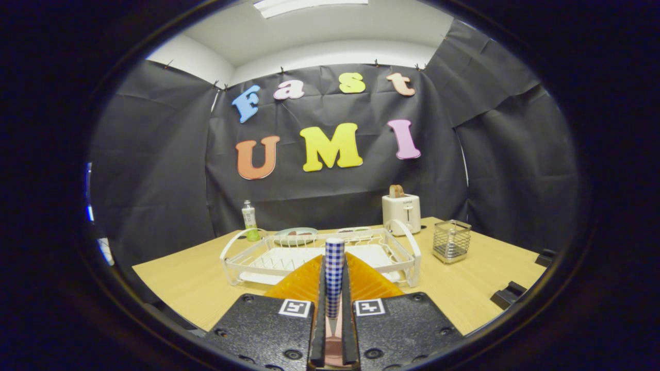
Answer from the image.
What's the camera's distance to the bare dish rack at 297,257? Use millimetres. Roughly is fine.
~455 mm
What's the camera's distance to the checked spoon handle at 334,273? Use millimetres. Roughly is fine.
~100 mm
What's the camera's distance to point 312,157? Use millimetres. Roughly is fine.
~939 mm
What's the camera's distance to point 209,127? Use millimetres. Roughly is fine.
~905 mm
